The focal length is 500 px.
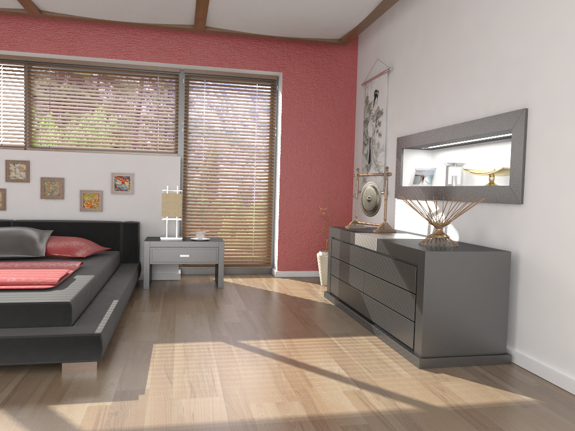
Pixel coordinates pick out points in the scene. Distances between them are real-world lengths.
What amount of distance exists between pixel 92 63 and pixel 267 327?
127 inches

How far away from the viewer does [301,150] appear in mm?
5157

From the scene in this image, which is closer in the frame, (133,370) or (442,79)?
(133,370)

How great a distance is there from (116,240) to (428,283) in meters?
3.03

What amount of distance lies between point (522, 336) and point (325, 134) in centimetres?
307

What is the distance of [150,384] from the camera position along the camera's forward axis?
89.4 inches

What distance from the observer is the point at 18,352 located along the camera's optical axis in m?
2.31

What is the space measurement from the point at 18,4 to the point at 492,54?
12.3 feet

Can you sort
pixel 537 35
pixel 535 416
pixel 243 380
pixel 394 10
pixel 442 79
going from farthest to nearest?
pixel 394 10
pixel 442 79
pixel 537 35
pixel 243 380
pixel 535 416

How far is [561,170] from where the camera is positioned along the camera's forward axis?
2.41 meters

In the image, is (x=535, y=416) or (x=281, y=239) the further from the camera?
(x=281, y=239)

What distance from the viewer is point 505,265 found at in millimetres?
2659

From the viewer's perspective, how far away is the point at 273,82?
5.25 m

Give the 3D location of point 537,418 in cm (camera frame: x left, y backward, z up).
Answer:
(-102, -202, -83)

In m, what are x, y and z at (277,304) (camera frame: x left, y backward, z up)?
(0.08, -3.93, -0.70)

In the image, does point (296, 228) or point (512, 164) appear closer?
point (512, 164)

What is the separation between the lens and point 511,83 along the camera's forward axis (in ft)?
9.11

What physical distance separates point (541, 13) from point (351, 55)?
2.80 meters

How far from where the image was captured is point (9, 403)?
2.03 meters

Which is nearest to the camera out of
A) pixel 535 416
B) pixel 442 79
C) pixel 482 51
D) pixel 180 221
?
pixel 535 416

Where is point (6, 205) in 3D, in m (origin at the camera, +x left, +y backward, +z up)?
(2.55, -4.51, 0.09)

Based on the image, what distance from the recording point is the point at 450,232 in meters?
3.38

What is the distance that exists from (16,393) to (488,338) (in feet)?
7.54
